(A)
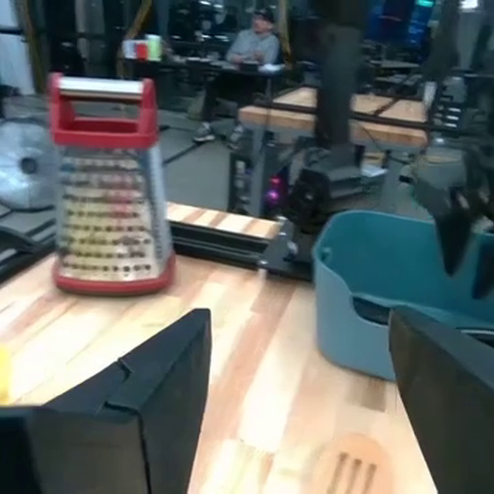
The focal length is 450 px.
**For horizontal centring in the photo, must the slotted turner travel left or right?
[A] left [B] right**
[A]

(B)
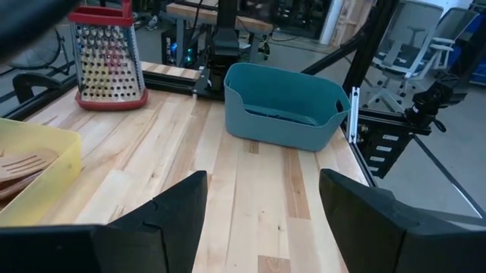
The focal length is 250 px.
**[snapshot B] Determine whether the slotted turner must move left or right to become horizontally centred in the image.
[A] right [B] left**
[A]

